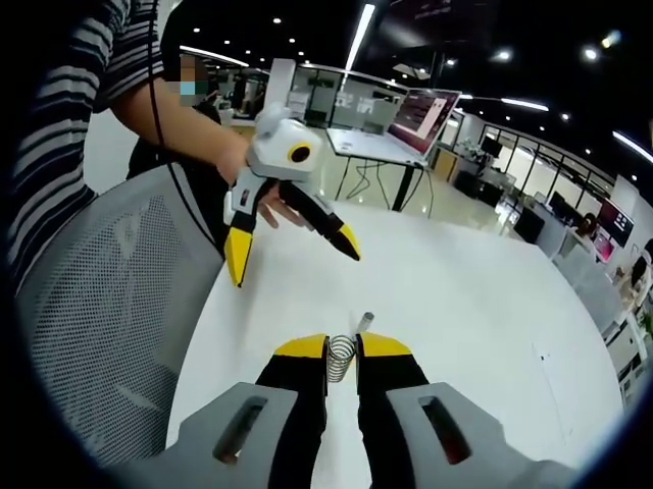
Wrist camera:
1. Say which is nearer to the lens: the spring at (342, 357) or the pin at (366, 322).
spring
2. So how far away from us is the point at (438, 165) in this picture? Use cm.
457.2
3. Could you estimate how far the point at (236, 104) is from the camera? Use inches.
160.3
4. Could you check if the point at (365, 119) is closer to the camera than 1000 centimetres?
yes
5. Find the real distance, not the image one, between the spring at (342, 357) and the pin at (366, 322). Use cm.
11.1
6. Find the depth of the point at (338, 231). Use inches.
10.6
